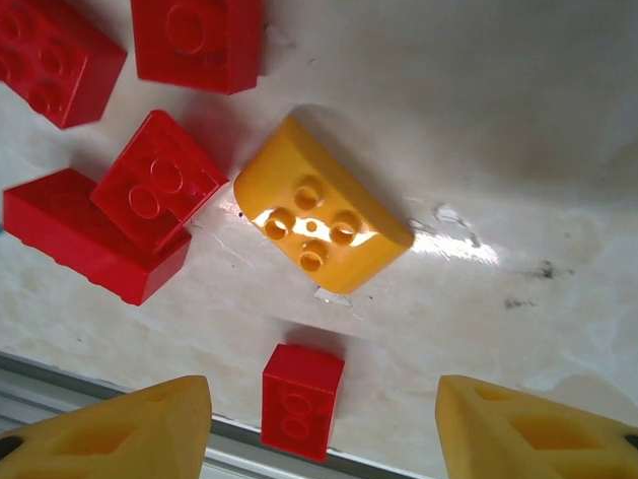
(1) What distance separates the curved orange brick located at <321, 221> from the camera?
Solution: Roughly 13.1 cm from the viewpoint.
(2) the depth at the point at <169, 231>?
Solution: Approximately 14.5 cm.
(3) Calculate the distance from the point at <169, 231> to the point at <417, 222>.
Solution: Somewhere around 8.9 cm.
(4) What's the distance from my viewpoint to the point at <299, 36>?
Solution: The point at <299, 36> sits about 12.7 cm away.
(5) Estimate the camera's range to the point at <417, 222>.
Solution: Estimated at 14.3 cm.
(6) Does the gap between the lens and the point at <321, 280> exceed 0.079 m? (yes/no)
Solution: yes
